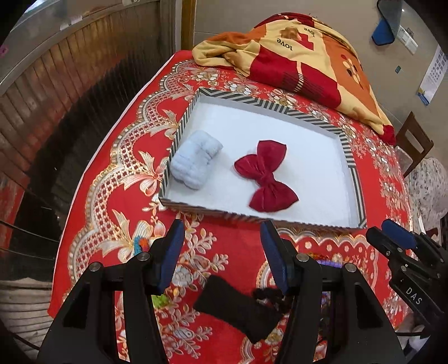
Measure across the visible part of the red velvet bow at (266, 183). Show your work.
Physical span ≈ 10.3 cm
Edges: (257, 144), (273, 212)
Span in the image = √((273 − 257)² + (212 − 144)²) = 70 px
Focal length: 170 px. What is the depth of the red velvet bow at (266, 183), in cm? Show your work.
Depth = focal length × physical span / span in the image = 170 × 10.3 / 70 = 25.0 cm
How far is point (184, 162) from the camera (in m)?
0.204
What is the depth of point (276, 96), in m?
0.376
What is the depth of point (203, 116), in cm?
30.5
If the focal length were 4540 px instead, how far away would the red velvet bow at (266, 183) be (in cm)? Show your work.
Depth = focal length × physical span / span in the image = 4540 × 10.3 / 70 = 668.0 cm
